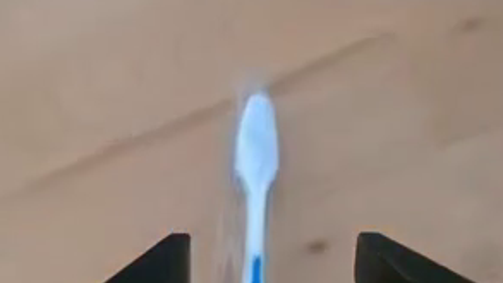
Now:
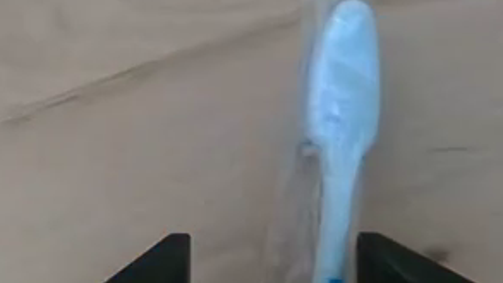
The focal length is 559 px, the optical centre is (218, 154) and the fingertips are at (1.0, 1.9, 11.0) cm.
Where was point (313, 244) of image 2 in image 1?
[242, 241]
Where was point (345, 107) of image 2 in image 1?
[256, 158]
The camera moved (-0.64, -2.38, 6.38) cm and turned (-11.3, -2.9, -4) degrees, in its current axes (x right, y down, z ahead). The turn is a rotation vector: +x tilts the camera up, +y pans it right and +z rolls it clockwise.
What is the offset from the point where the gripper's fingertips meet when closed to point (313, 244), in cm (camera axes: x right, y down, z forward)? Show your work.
Same point in image 1: (242, 241)
Lens distortion: small
With the camera's turn undone = (242, 241) rotated by (11.3, 2.9, 4) degrees = (268, 133)
Shift in y = 133 - 244 = -111 px
Pixels from centre = 133 - 154 = -21 px
Depth = (focal length * move down - pixels from centre * move ahead) / shift = (559 * (-2.38) - (-21) * 6.38) / (-111) = (-1330.42 - (-133.98)) / (-111) = -1196.44 / (-111) = 10.8 cm
Right of the camera = (x - centre x) * depth / focal length = (313 - 218) * 10.8 / 559 = 1.8 cm
Down from the camera = (y - centre y) * depth / focal length = (244 - 154) * 10.8 / 559 = 1.7 cm
From the fingertips = (right, down, depth) - fingertips = (1.8, 1.7, 10.8) - (1.0, 1.9, 11.0) = (0.8, -0.2, -0.2) cm
Between the fingers? yes
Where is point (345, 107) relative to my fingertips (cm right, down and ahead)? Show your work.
Same point in image 1: (256, 158)
Lens distortion: small
With the camera's turn undone = (256, 158) rotated by (11.3, 2.9, 4) degrees = (289, 50)
Shift in y = 50 - 107 = -57 px
Pixels from centre = 50 - 154 = -104 px
Depth = (focal length * move down - pixels from centre * move ahead) / shift = (559 * (-2.38) - (-104) * 6.38) / (-57) = (-1330.42 - (-663.52)) / (-57) = -666.9 / (-57) = 11.7 cm
Right of the camera = (x - centre x) * depth / focal length = (345 - 218) * 11.7 / 559 = 2.7 cm
Down from the camera = (y - centre y) * depth / focal length = (107 - 154) * 11.7 / 559 = -1.0 cm
From the fingertips = (right, down, depth) - fingertips = (2.7, -1.0, 11.7) - (1.0, 1.9, 11.0) = (1.7, -2.9, 0.7) cm
Between the fingers? no
